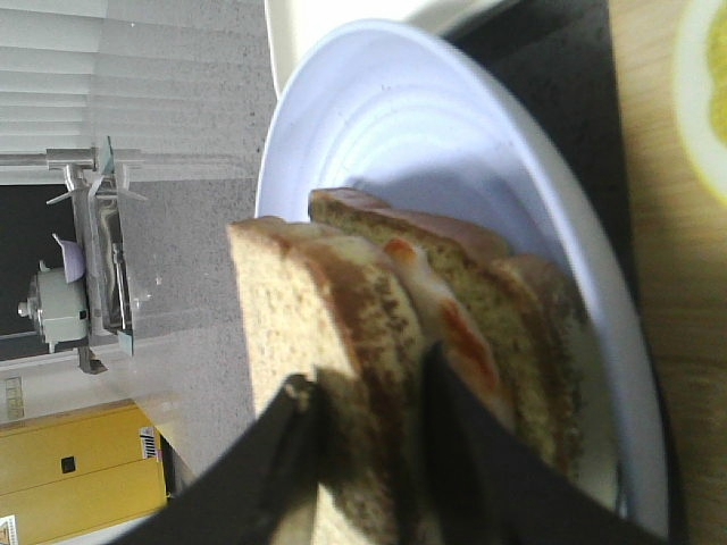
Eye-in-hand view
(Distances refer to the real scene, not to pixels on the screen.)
> Work out how far the point at <394, 176> is from the point at <365, 419>. Round it.
11 centimeters
> Tell me by how much the point at <394, 176> is farther from the camera than the point at <365, 419>. Round it.
10 centimeters
> Estimate how far the point at <516, 57> lies from the point at <417, 184> in the physical scene. Round it.
5 centimeters
> From this vantage point, how far off is the point at <417, 184>? Round it.
18 centimeters
> The point at <454, 95> is less than 11 centimeters from camera, true?
no
> Depth order question: does the point at <516, 57> come after the point at <223, 522> going away from the camera?
yes
